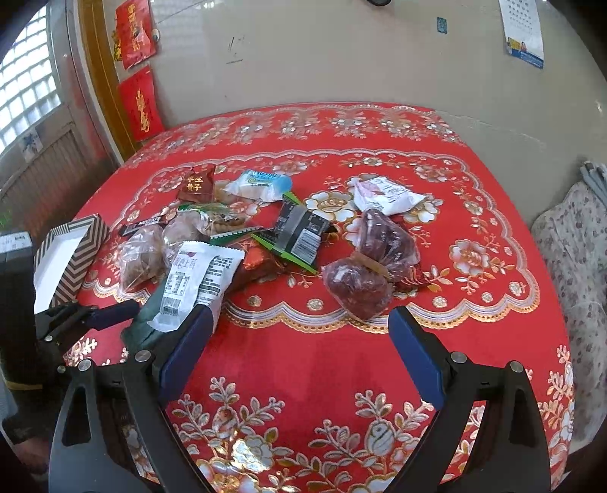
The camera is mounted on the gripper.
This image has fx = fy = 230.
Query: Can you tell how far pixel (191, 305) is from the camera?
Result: 14.8 cm
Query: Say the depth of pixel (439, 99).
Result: 46.2 cm
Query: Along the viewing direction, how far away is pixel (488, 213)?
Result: 21.5 cm
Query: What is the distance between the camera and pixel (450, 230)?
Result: 20.8 cm
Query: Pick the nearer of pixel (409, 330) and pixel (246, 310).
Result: pixel (409, 330)
